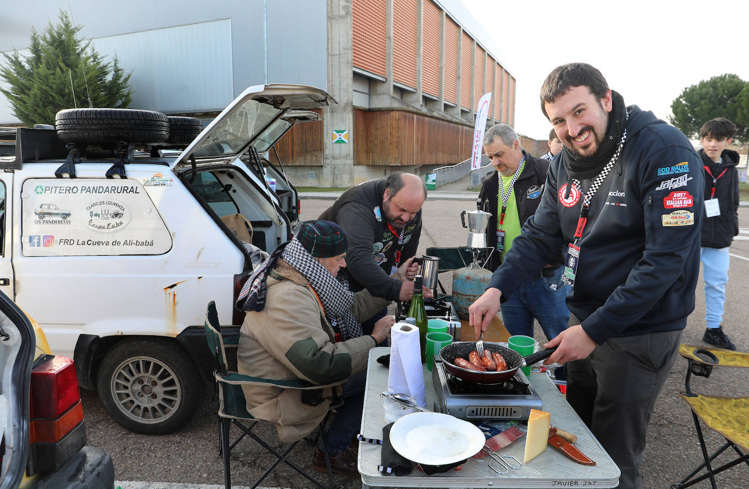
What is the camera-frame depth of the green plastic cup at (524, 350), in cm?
210.5
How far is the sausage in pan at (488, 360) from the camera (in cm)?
177.1
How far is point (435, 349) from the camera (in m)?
2.184
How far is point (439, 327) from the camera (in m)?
2.381
